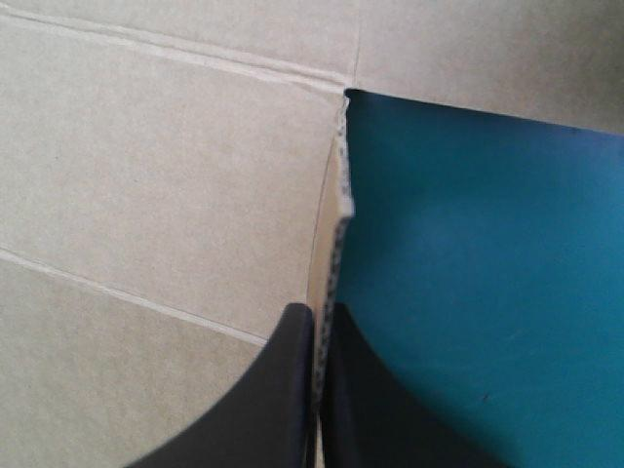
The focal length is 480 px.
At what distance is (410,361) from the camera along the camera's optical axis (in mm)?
190

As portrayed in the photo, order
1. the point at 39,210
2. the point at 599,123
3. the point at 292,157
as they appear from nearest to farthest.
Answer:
the point at 599,123
the point at 292,157
the point at 39,210

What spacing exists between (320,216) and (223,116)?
51mm

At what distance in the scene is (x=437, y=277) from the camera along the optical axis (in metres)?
0.174

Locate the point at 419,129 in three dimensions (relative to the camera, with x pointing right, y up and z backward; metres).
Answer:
(0.035, 0.027, -0.157)

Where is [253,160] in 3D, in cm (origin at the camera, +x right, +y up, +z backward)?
(-2.1, 1.9, -17.8)

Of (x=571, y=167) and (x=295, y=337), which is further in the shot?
(x=571, y=167)

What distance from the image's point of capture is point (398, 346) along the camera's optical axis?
189mm

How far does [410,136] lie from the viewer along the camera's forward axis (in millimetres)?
158

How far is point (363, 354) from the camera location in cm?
9.3

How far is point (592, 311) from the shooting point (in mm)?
161

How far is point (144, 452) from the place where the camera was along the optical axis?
256 millimetres

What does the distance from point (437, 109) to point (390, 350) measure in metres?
0.095

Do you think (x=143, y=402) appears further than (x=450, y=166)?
Yes

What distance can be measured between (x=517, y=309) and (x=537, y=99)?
0.072m

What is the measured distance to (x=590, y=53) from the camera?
0.135 m

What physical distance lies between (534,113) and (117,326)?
0.652 ft

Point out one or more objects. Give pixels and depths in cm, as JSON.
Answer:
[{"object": "cover", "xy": [224, 185], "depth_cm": 18.6}]
